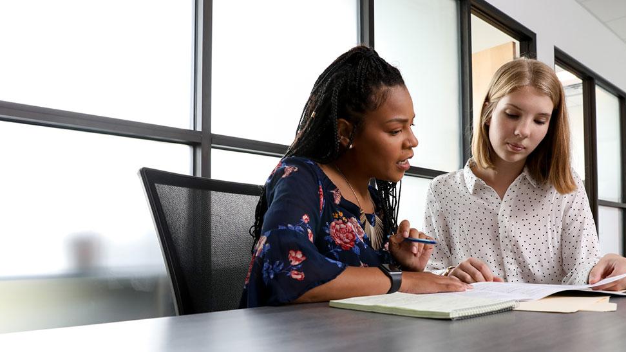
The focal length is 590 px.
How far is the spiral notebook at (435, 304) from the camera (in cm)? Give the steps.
Opposite edges: (329, 305), (518, 303)
Actual span ≈ 22.0 cm
Apparent span = sqrt((518 - 329)^2 + (305 - 303)^2) = 189 px
Depth = focal length * actual span / apparent span = 590 * 22.0 / 189 = 68.7 cm
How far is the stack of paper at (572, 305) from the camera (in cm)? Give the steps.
Opposite edges: (517, 305), (616, 304)
Actual span ≈ 13.0 cm
Apparent span = sqrt((616 - 517)^2 + (305 - 304)^2) = 99 px
Depth = focal length * actual span / apparent span = 590 * 13.0 / 99 = 77.5 cm
